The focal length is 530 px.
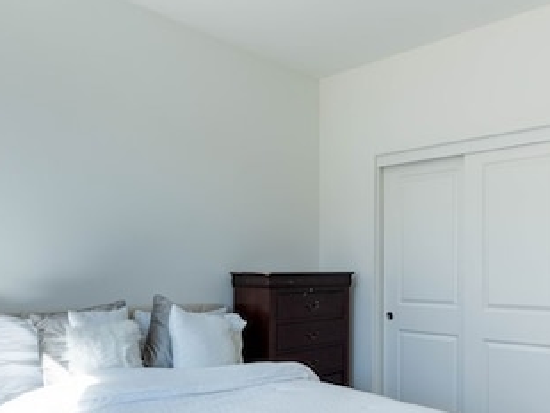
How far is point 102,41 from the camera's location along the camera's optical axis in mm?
3182

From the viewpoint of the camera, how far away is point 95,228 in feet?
9.95

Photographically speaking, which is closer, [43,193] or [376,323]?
[43,193]

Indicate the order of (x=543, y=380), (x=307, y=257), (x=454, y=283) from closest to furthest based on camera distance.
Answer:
(x=543, y=380)
(x=454, y=283)
(x=307, y=257)

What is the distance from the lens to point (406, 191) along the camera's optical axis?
3.66 metres

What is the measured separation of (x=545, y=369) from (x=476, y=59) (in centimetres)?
190

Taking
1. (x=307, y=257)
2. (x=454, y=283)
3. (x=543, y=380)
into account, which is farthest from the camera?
(x=307, y=257)

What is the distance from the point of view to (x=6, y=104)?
2.83m

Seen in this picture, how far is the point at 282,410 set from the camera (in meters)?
1.95

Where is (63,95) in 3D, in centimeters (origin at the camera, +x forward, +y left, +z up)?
(302, 102, 54)

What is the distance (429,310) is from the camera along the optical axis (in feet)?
11.2

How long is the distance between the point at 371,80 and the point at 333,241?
1190 mm

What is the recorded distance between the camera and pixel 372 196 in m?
3.77

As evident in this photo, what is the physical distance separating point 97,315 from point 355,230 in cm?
194

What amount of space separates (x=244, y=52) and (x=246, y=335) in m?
1.88

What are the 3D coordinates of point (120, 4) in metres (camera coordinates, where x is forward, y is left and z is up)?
(3.27, 0.80, 1.08)

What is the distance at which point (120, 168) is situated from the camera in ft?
10.4

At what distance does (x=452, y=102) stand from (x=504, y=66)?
38 cm

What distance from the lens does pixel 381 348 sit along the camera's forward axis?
3.67m

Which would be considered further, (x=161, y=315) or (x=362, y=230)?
(x=362, y=230)

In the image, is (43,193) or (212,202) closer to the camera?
(43,193)

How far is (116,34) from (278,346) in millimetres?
1960

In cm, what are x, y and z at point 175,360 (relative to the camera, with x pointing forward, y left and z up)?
(258, 45, -74)
